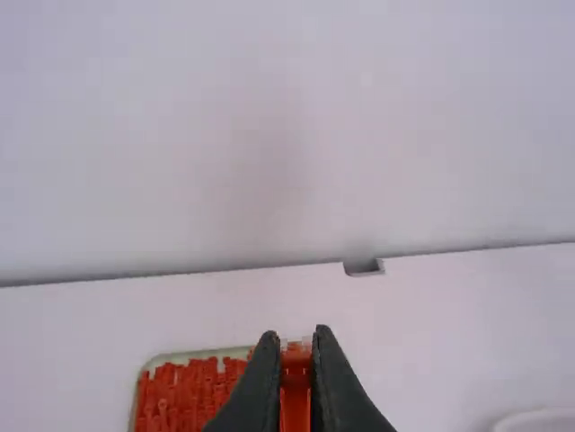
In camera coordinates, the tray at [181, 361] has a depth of 17.7 inches.
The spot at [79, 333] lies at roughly 18.7 inches from the camera.
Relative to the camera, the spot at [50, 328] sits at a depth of 18.9 inches.
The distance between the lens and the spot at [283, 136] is 16.9 inches.
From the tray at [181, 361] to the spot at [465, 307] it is 16.5 inches.
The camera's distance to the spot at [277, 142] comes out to 17.1 inches.
